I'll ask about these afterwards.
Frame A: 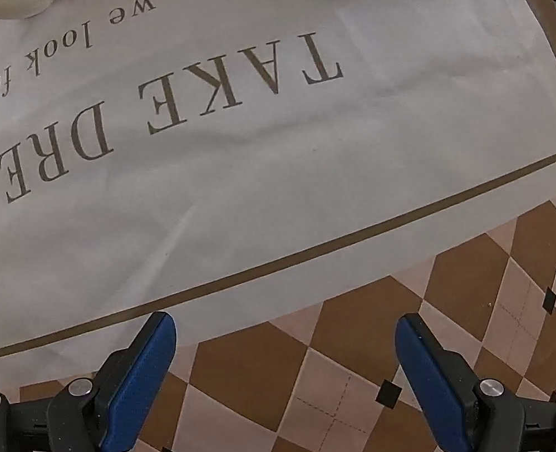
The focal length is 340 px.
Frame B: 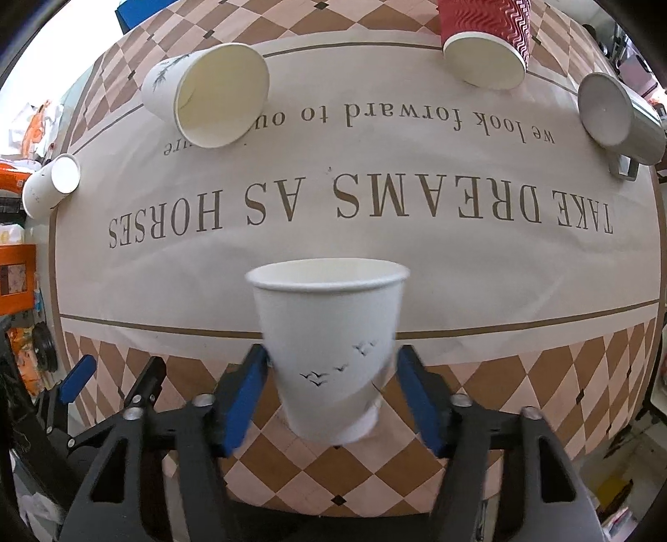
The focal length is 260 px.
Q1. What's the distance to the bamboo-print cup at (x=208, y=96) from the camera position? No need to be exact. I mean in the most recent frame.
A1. 4 inches

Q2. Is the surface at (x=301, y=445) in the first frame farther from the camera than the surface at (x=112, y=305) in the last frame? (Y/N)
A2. N

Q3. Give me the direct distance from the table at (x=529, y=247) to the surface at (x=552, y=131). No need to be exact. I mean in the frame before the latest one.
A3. 3 inches

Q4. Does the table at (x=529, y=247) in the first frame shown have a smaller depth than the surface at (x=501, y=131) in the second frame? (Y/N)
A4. N

